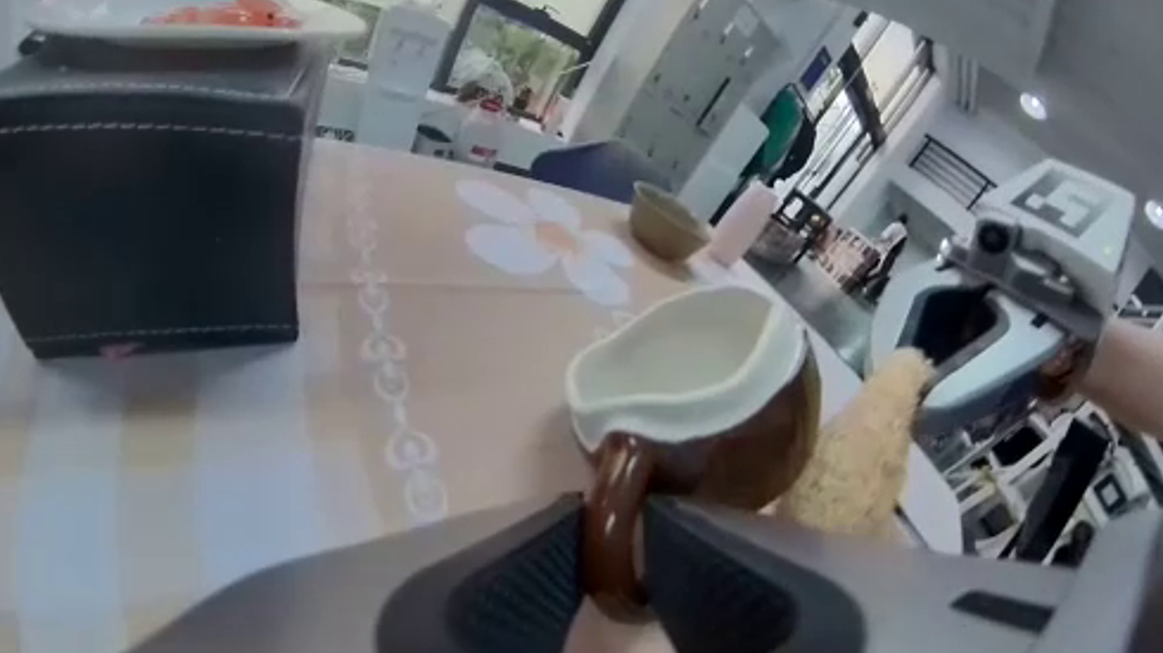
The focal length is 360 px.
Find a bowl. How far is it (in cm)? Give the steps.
Location: (663, 226)
Opposite edges: (634, 200), (692, 253)
Size in pixels = sqrt((692 - 634)**2 + (253 - 200)**2) = 79 px
Physical size ~ 8.7 cm
Depth = focal length * physical size / size in pixels = 360 * 8.7 / 79 = 39.6 cm
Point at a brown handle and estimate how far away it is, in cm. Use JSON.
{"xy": [611, 516], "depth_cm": 9.9}
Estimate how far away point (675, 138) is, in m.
2.30
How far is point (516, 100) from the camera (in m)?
2.17
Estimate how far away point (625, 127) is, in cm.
206.8
